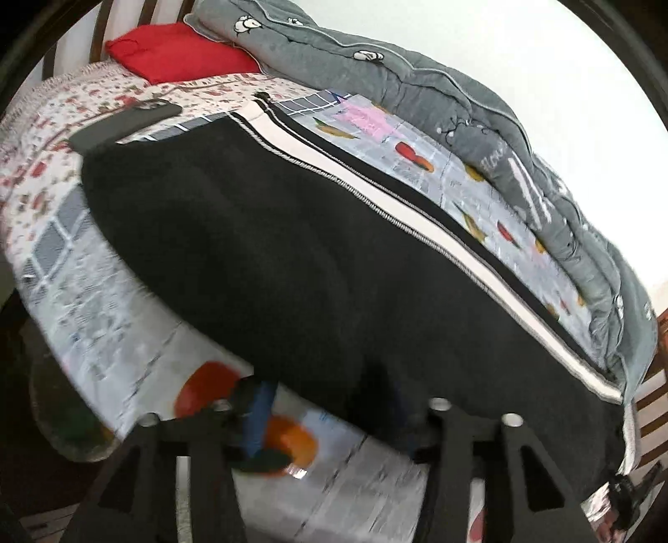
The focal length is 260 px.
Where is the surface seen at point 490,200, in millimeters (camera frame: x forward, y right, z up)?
(438, 333, 186)

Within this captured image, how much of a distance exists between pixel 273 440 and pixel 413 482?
9.3 centimetres

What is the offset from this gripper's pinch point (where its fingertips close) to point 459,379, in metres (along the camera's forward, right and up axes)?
(0.018, 0.086, -0.024)

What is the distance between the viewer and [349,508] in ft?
0.350

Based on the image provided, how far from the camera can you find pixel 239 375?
0.127m

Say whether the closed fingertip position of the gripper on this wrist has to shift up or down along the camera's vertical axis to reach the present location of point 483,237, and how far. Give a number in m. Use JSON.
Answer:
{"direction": "up", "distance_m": 0.112}

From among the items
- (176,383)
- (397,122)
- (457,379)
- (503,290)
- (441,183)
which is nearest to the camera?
(176,383)

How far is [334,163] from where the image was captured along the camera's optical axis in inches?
8.19

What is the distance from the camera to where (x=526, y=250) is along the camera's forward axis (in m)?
0.423

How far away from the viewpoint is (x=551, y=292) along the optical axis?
392 millimetres

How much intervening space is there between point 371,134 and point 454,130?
217mm

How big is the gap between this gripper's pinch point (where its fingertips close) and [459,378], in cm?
9.2

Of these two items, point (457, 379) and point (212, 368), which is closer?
point (212, 368)

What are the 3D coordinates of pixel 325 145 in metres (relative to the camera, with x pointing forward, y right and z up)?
(0.222, -0.004, 0.140)

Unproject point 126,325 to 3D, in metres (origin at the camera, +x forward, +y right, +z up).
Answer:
(0.109, -0.112, -0.019)

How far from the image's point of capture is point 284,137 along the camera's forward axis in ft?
0.655

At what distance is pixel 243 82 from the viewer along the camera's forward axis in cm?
34.5

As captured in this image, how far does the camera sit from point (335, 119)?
355 millimetres

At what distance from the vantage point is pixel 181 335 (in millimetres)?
123

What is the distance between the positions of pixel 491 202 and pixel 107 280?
23.44 inches

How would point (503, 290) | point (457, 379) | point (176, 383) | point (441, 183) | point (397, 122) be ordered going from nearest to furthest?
point (176, 383) < point (457, 379) < point (503, 290) < point (441, 183) < point (397, 122)

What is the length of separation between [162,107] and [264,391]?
1.124 ft

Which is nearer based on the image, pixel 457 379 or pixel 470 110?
pixel 457 379

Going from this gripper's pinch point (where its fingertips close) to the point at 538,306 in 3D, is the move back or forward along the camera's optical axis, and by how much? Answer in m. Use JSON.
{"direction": "forward", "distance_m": 0.116}

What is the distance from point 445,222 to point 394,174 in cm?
10.6

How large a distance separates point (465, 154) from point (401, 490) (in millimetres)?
587

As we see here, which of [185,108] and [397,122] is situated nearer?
[185,108]
